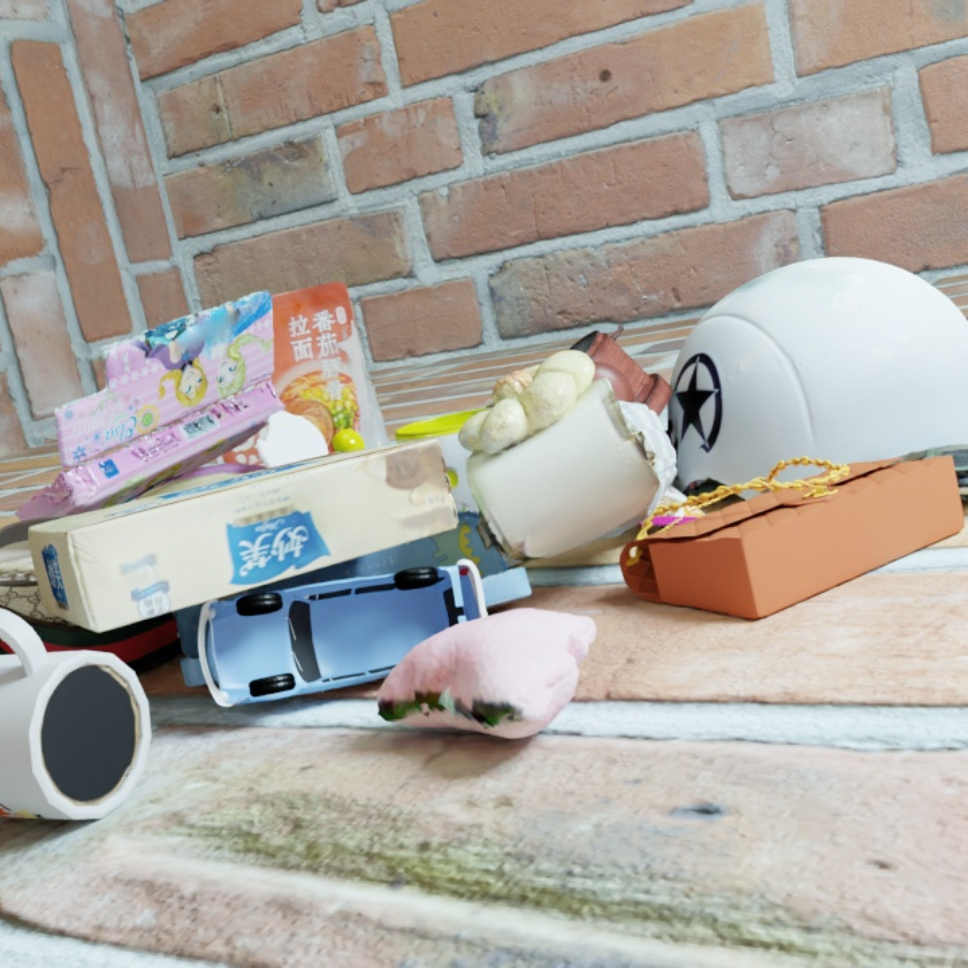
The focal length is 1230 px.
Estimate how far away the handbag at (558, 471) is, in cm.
77.7
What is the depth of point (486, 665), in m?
0.539
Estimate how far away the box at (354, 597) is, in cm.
74.7
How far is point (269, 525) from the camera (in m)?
0.672
